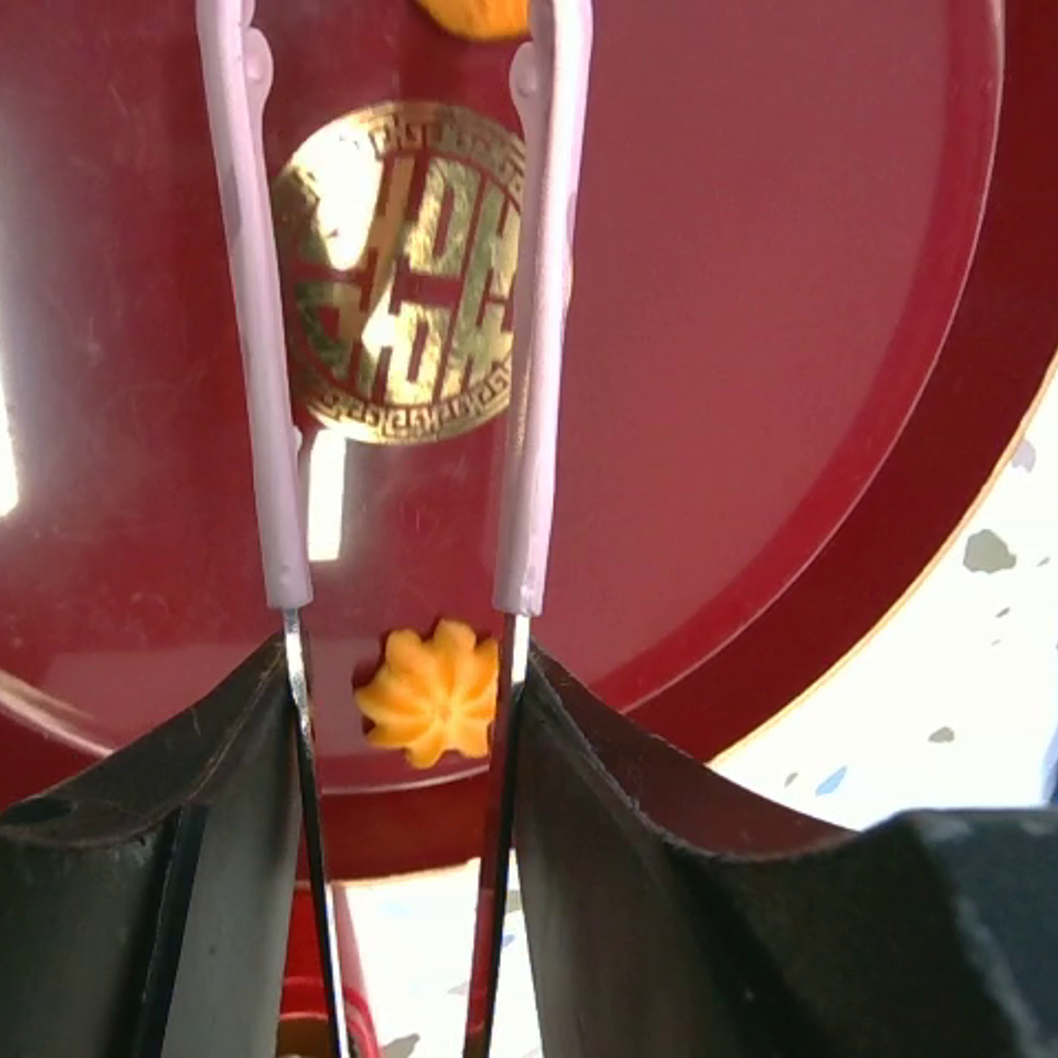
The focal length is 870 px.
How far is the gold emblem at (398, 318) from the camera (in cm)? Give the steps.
Physical span: about 7.0 cm
Edge pixels: (398, 104), (398, 444)
Apparent span = 444 - 104 = 340 px
Depth = focal length * physical span / apparent span = 870 * 7.0 / 340 = 17.9 cm
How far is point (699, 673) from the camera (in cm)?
24.9
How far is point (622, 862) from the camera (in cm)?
6.7
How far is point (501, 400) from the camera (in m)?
0.200
